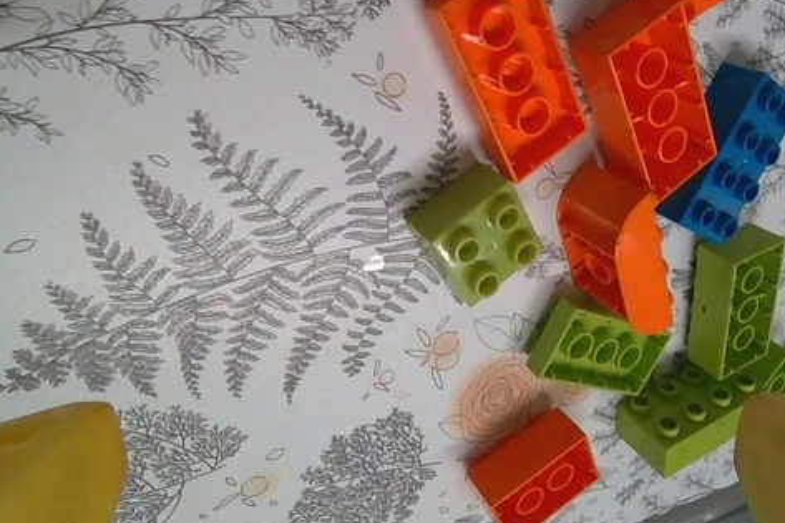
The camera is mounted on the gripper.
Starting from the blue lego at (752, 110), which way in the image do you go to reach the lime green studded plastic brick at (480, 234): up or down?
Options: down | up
down
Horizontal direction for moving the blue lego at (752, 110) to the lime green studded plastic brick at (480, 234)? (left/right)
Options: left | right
left
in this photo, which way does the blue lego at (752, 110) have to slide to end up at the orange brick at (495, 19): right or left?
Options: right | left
left
